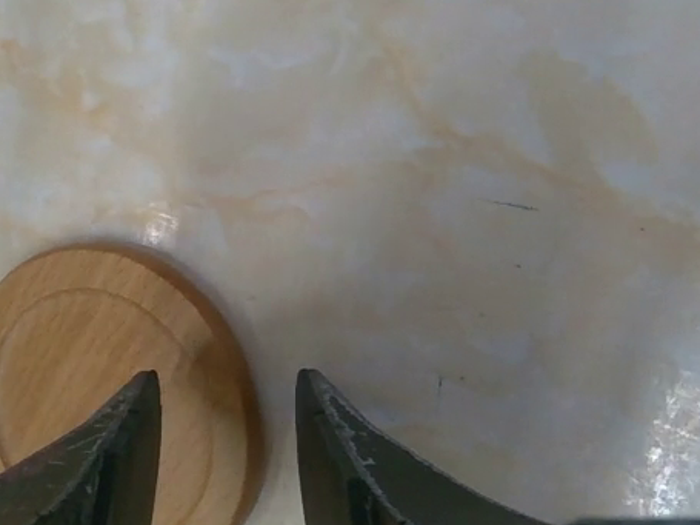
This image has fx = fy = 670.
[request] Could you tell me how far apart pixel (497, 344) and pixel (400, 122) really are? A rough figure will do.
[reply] 5 cm
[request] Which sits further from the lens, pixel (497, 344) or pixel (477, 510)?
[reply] pixel (497, 344)
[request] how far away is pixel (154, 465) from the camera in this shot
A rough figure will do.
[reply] 12 cm
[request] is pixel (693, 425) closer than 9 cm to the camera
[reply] no
